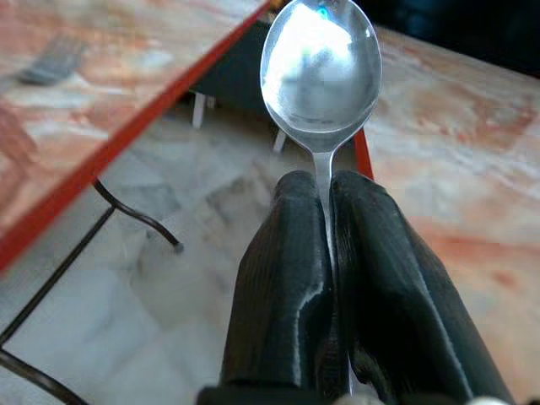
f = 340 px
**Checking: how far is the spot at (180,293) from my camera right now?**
95.6 cm

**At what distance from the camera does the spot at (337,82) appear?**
11.6 cm

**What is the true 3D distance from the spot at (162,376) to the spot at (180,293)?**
22.6 cm

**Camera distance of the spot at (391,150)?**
32.9 cm

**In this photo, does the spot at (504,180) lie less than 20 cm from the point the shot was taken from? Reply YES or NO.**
NO

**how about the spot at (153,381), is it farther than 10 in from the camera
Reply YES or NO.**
YES

